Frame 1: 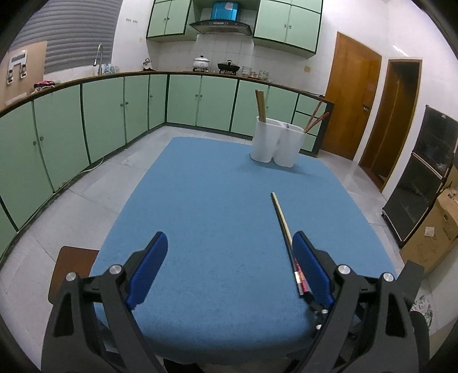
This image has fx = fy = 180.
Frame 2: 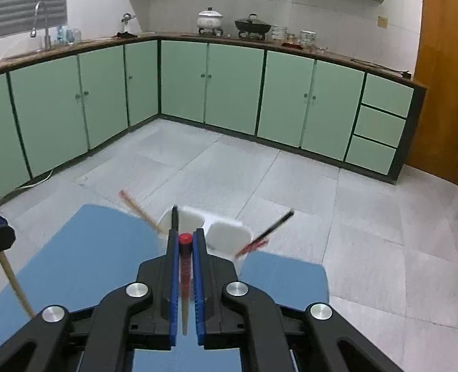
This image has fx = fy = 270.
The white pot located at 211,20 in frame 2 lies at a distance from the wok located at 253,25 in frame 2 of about 14.8 inches.
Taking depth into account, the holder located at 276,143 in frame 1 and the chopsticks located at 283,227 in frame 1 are 10.9 inches apart.
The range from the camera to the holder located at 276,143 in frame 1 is 19.4 inches.
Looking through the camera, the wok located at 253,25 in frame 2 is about 74.3 inches away.
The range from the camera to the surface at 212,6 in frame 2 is 86.6 inches.
